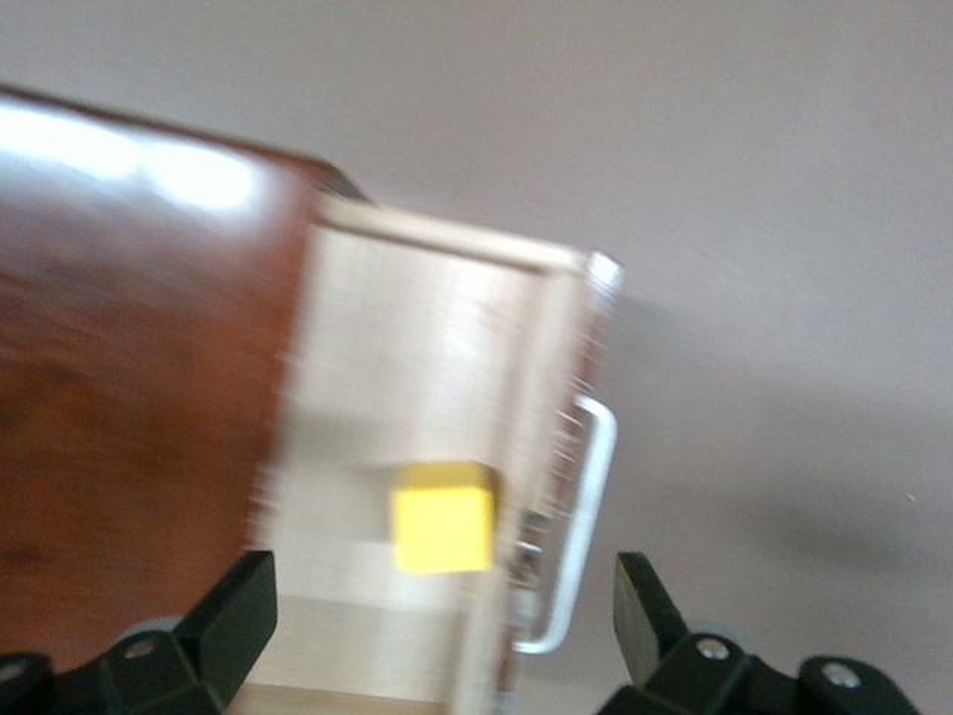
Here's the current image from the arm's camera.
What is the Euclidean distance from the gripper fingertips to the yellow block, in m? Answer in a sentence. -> Measured at the fingertips, my distance to the yellow block is 0.138 metres.
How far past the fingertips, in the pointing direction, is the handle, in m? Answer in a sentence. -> The along-axis distance from the fingertips to the handle works out to 0.329 metres.
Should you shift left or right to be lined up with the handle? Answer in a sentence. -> The handle is positioned to the gripper's right.
